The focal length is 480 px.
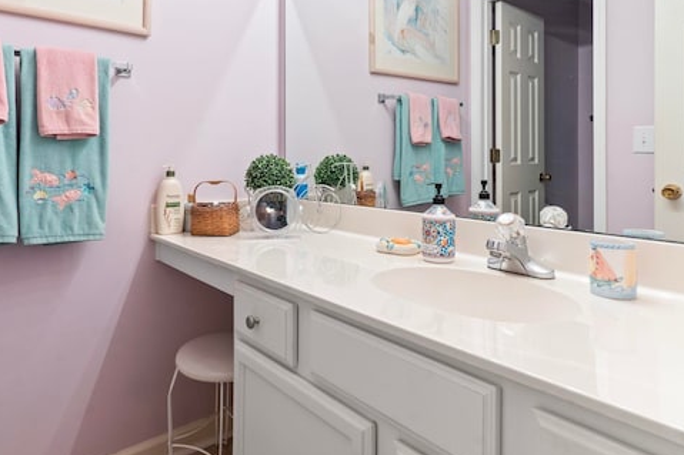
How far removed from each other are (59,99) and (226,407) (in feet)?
3.89

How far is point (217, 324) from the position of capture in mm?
1817

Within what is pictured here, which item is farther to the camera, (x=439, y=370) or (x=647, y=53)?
(x=647, y=53)

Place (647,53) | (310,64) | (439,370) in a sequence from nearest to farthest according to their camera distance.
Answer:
(439,370), (647,53), (310,64)

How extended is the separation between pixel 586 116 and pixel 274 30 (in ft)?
4.13

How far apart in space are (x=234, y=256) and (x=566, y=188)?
0.83m

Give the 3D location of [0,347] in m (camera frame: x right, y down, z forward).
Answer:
(-1.00, 0.35, 1.35)

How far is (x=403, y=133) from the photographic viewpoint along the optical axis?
1.55 m

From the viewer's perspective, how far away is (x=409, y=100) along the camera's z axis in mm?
1520

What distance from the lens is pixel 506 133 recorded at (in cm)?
129

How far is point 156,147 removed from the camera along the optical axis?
1592 millimetres

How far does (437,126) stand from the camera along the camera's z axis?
143cm

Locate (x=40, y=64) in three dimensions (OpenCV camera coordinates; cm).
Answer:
(-84, -45, 128)

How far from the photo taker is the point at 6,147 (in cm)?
123

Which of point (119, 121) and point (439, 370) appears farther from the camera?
point (119, 121)

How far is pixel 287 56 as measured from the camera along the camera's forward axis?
1893 mm

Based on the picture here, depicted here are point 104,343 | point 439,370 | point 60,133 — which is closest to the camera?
point 439,370

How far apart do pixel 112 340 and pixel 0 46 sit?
0.93 meters

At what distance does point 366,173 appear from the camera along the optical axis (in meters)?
1.67

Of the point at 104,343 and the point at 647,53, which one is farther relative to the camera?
the point at 104,343

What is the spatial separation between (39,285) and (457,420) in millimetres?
1298

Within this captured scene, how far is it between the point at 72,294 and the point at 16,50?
28.7 inches

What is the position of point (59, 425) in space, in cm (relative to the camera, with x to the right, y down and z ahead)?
(-89, 62, 147)
